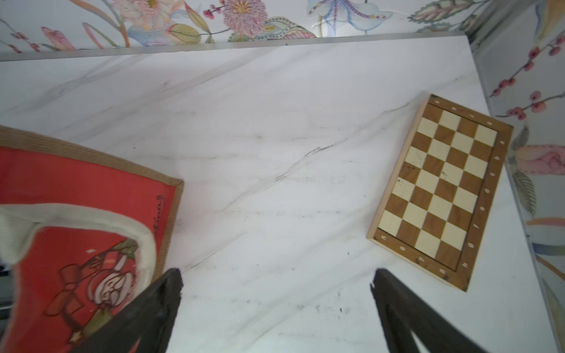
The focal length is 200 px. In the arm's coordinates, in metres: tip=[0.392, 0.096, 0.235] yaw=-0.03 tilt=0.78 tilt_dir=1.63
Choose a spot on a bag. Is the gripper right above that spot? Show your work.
Bag: at (76, 183)
Spot straight below the gripper: (288, 252)
Offset right in the picture ≈ -0.182 m
Offset up in the picture ≈ 0.060 m
Picture right, in the arm's axes = (cos(yaw), sin(yaw)) = (cos(-0.03), sin(-0.03)) = (1.000, -0.030)
Picture up, in the arm's axes = (-sin(yaw), cos(yaw)) = (0.030, 1.000)
Move = offset right * picture right + offset up * picture up = -0.182 * (1.000, -0.030) + 0.060 * (0.030, 1.000) = (-0.180, 0.065) m
Target = tip + move = (0.392, 0.096) + (-0.180, 0.065) = (0.212, 0.161) m
Length of the move = sqrt((-0.180)^2 + 0.065^2) = 0.191 m
Lined up (within 0.02 m)? 0.191 >= 0.02, so no
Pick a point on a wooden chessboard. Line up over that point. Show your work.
Wooden chessboard: at (440, 189)
Spot straight below the gripper: (288, 252)
Offset right in the picture ≈ 0.218 m
Offset up in the picture ≈ 0.084 m
Picture right, in the arm's axes = (cos(yaw), sin(yaw)) = (cos(-0.03), sin(-0.03)) = (1.000, -0.030)
Picture up, in the arm's axes = (-sin(yaw), cos(yaw)) = (0.030, 1.000)
Move = offset right * picture right + offset up * picture up = 0.218 * (1.000, -0.030) + 0.084 * (0.030, 1.000) = (0.221, 0.077) m
Target = tip + move = (0.392, 0.096) + (0.221, 0.077) = (0.613, 0.173) m
Length of the move = sqrt(0.221^2 + 0.077^2) = 0.234 m
Lined up to begin with (within 0.02 m)? 0.234 >= 0.02, so no
